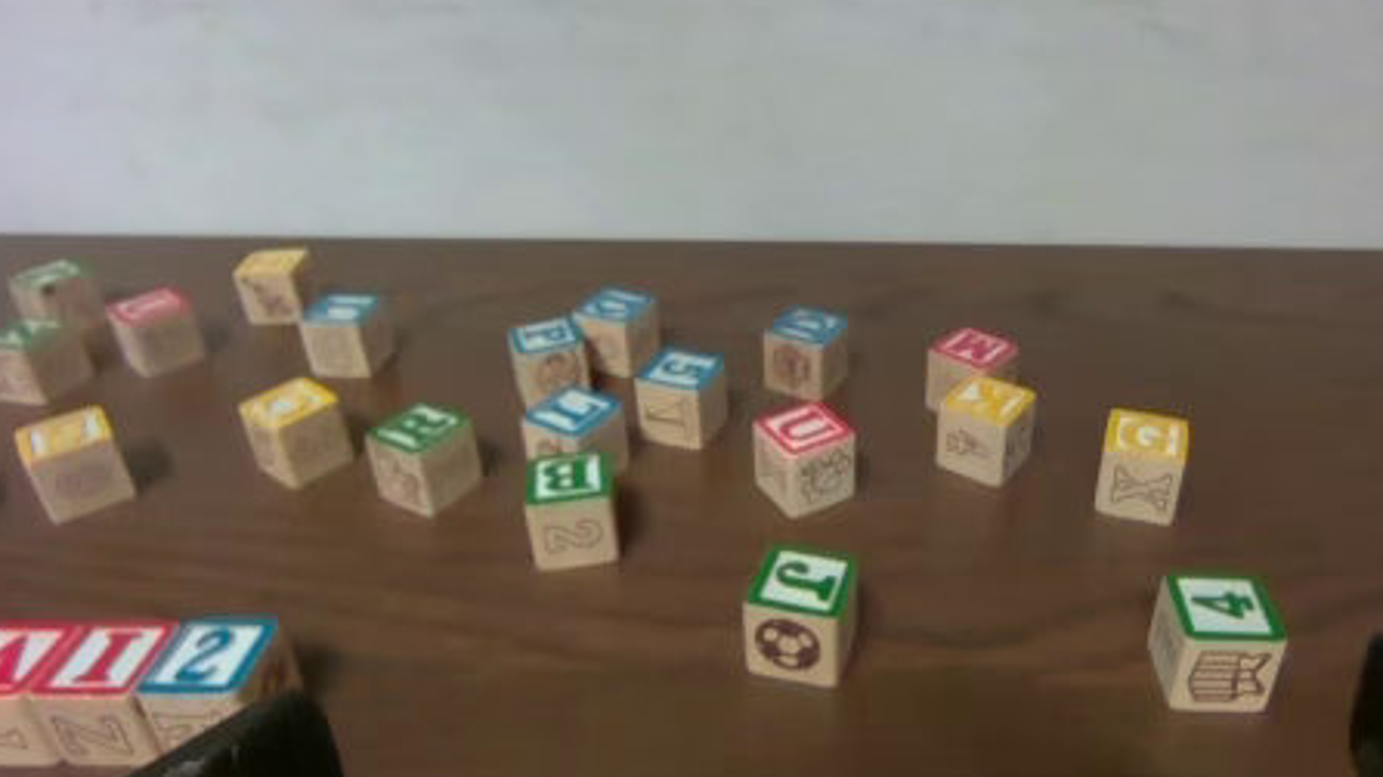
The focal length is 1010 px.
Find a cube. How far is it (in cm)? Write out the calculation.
Pixel: (805, 441)
Edges: (805, 407), (805, 512)
Span in the image = 512 - 407 = 105 px
Real span ≈ 4.1 cm
Distance = focal length · real span / span in the image = 1010 · 4.1 / 105 = 39.4 cm
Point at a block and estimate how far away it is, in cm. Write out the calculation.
Pixel: (1217, 639)
Edges: (1217, 577), (1217, 710)
Span in the image = 710 - 577 = 133 px
Real span ≈ 4.0 cm
Distance = focal length · real span / span in the image = 1010 · 4.0 / 133 = 30.4 cm
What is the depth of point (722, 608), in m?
0.350
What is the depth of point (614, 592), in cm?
35.8
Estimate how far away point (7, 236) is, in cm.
64.8
